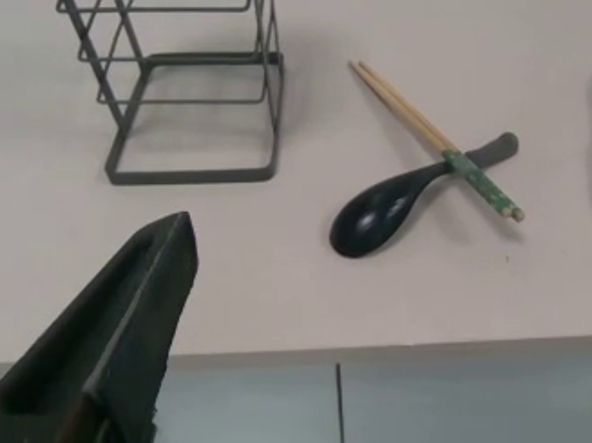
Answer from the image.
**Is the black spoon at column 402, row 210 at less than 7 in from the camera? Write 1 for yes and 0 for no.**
0

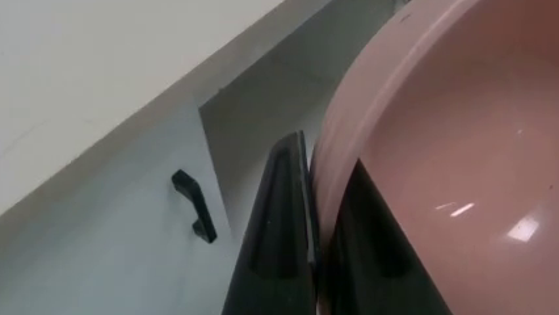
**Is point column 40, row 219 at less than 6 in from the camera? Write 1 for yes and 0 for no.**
0

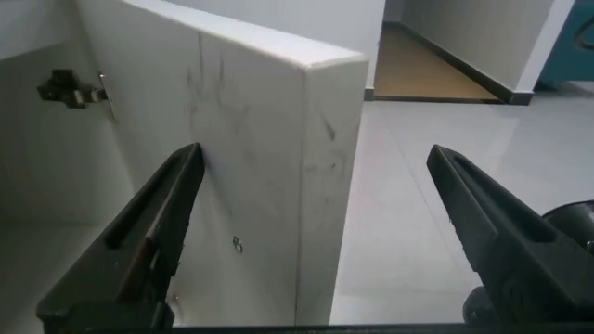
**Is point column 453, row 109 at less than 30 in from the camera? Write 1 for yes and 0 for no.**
0

